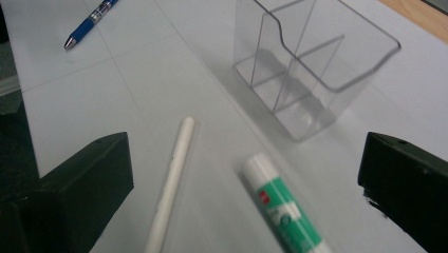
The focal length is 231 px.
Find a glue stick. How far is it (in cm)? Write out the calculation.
Location: (285, 211)
Edge pixels: (270, 218), (296, 202)
Apparent size = sqrt((296 - 270)^2 + (218 - 202)^2) = 31 px
Physical size ≈ 2.5 cm
Depth = focal length * physical size / apparent size = 231 * 2.5 / 31 = 18.6 cm
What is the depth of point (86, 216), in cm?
6.3
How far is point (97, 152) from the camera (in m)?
0.07
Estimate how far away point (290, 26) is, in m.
0.21
